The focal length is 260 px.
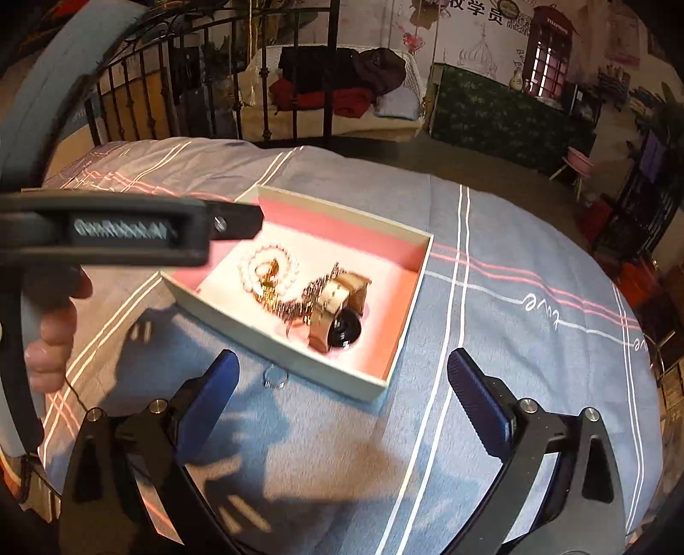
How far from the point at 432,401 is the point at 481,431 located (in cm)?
11.2

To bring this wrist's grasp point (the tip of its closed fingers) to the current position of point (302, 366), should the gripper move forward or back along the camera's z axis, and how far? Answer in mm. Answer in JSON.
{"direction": "forward", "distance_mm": 39}

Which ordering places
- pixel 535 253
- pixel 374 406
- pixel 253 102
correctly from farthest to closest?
pixel 253 102, pixel 535 253, pixel 374 406

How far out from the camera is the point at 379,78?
1.233m

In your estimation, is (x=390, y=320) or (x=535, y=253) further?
(x=535, y=253)

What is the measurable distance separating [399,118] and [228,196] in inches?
47.62

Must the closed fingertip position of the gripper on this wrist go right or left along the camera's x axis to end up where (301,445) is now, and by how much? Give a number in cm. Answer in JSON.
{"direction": "left", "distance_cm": 2.8}

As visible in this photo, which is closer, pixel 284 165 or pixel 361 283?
pixel 361 283

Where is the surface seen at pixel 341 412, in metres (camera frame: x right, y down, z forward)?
(0.001, 0.097, 0.168)

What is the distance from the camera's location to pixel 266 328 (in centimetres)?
21.3

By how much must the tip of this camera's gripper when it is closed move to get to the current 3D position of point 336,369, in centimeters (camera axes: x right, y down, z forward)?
(-0.4, 1.8, 1.8)

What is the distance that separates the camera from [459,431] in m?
0.157

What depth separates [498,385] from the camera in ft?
0.249

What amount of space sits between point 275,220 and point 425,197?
22.0cm

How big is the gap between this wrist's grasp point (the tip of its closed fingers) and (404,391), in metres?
0.086

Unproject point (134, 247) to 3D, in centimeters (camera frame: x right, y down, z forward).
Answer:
(-6.3, -0.9, 6.2)

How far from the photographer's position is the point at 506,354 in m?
0.198

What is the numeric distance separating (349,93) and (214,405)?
5.067 ft

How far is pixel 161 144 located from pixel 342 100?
1.045 metres

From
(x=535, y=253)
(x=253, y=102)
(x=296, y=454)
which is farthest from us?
(x=253, y=102)

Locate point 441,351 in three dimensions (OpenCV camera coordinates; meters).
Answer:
(0.085, 0.064, 0.204)

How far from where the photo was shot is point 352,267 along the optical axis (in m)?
0.263

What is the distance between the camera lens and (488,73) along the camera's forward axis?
170.3 cm

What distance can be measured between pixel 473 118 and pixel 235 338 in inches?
97.68

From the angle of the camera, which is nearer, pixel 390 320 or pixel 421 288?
pixel 390 320

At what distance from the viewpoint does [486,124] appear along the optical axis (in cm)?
179.2

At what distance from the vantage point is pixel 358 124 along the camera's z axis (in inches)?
47.83
